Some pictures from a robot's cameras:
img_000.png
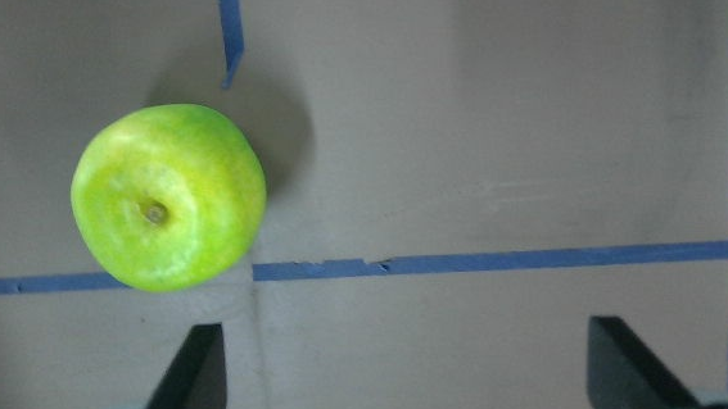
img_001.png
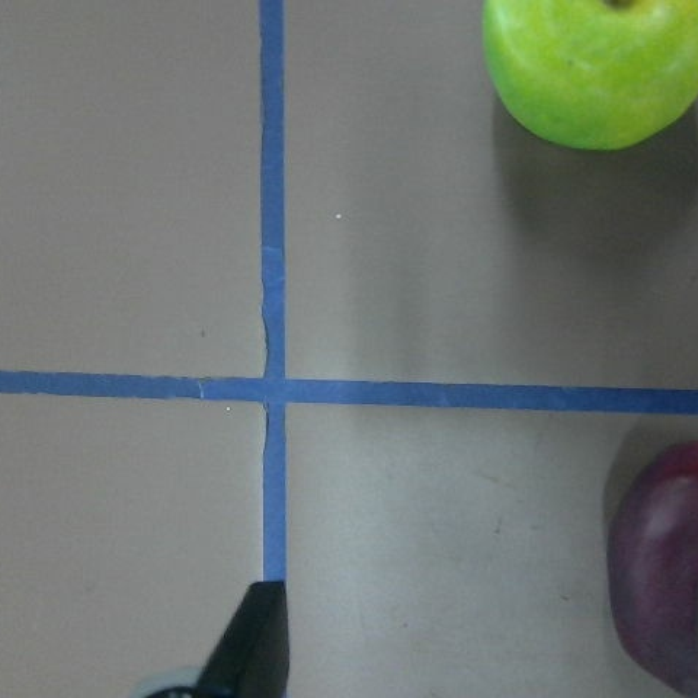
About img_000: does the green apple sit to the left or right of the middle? Left
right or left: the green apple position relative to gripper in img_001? Right
